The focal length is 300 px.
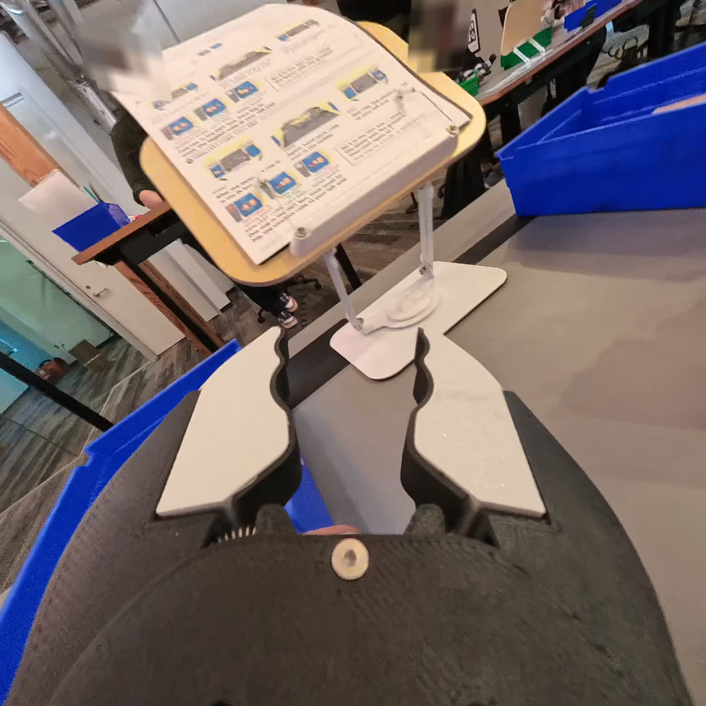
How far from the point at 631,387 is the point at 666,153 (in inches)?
10.27

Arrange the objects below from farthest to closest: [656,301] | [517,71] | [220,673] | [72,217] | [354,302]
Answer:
[517,71], [72,217], [354,302], [656,301], [220,673]

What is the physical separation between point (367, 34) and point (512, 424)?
49.6 centimetres

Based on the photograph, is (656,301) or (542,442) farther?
(656,301)

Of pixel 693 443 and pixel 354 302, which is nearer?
pixel 693 443

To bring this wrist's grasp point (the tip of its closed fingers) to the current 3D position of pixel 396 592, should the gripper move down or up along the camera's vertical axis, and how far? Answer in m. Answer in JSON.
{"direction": "down", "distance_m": 0.047}

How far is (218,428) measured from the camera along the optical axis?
0.077 m

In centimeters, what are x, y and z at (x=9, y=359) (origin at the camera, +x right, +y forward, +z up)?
(-137.7, 118.5, -2.7)

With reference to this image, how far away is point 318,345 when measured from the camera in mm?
479

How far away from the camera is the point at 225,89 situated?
0.342 metres

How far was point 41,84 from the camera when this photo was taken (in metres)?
2.472

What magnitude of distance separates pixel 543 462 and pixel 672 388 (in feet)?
0.720

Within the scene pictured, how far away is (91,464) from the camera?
12.89 inches

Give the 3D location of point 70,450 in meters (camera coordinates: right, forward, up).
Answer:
(-2.579, 2.706, -0.892)

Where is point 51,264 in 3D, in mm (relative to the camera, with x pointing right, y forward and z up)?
(-3006, 2955, 879)

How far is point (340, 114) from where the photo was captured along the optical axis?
0.329 metres

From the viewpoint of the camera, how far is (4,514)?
2361 mm

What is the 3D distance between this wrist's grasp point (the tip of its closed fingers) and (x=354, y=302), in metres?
0.399

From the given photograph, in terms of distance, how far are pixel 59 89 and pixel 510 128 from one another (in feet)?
13.537

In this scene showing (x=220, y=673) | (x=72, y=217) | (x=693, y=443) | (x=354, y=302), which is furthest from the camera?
(x=72, y=217)

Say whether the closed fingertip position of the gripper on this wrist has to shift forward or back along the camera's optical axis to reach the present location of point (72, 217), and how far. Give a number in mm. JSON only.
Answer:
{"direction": "forward", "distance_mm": 995}

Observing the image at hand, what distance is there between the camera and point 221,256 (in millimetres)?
286

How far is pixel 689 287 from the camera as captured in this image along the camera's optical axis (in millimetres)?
250

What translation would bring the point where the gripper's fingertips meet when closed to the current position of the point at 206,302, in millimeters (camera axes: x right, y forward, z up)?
(-1808, 3521, 619)

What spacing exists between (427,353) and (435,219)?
2.956m

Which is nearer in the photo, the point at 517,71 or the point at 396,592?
the point at 396,592

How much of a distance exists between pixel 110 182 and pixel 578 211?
3.936 metres
